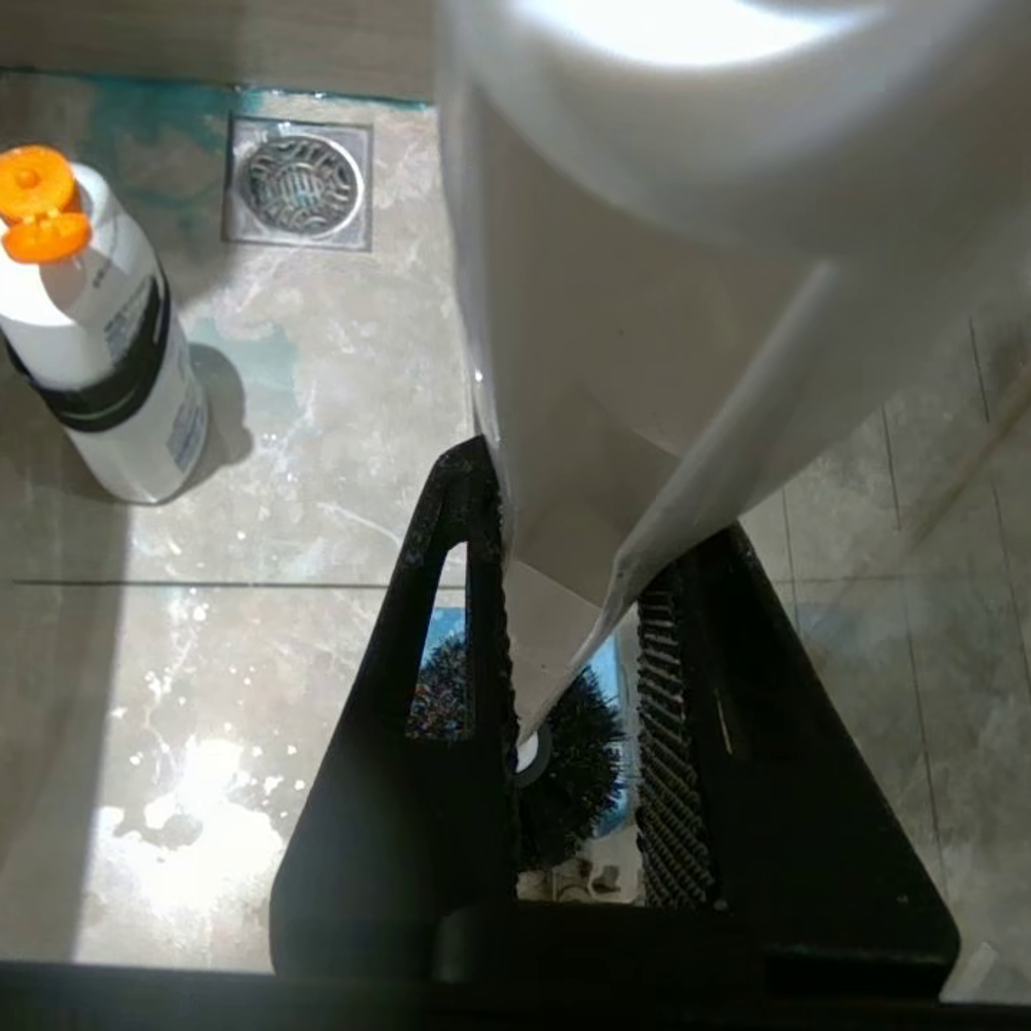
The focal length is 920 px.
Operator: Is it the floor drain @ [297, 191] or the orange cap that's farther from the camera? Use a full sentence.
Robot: Of the pair the floor drain @ [297, 191] and the orange cap, the one farther out is the floor drain.
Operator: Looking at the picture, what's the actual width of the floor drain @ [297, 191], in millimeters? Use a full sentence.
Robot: The floor drain @ [297, 191] is roughly 98 mm across.
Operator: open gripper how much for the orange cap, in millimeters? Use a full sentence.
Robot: The real width of the orange cap is roughly 28 mm.
